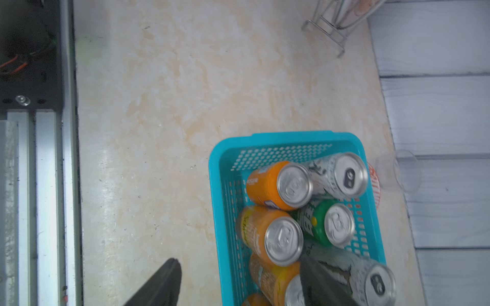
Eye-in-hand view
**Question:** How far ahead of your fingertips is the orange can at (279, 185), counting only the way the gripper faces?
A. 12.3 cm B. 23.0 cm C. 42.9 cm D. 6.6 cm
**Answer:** A. 12.3 cm

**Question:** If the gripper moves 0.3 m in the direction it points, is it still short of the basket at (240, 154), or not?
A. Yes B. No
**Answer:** B. No

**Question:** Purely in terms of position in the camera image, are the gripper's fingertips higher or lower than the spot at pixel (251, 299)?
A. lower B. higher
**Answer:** B. higher

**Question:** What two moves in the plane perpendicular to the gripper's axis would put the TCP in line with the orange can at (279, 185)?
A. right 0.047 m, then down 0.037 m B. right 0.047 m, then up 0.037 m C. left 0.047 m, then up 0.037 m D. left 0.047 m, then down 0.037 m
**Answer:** A. right 0.047 m, then down 0.037 m

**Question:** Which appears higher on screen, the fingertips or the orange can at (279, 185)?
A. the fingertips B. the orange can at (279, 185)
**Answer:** B. the orange can at (279, 185)

